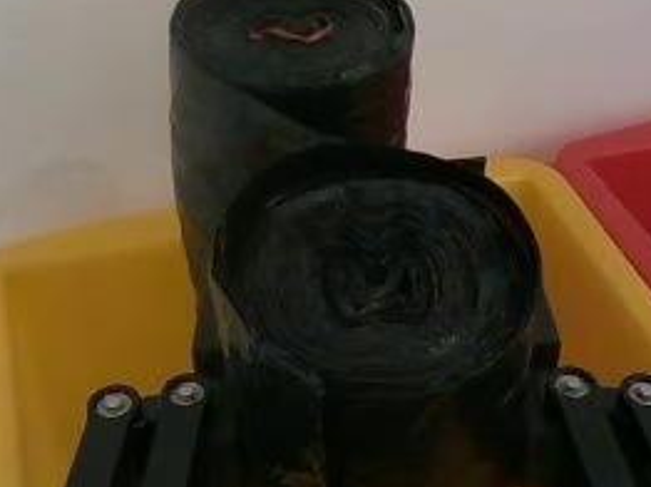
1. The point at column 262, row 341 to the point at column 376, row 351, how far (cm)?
About 1.6 cm
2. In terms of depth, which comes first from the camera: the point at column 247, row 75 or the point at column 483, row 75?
The point at column 247, row 75
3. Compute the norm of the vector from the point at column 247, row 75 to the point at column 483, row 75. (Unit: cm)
About 14.9 cm
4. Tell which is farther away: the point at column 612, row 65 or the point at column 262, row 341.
The point at column 612, row 65
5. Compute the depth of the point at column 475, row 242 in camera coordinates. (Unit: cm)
About 14.8 cm
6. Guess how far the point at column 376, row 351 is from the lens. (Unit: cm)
About 13.5 cm
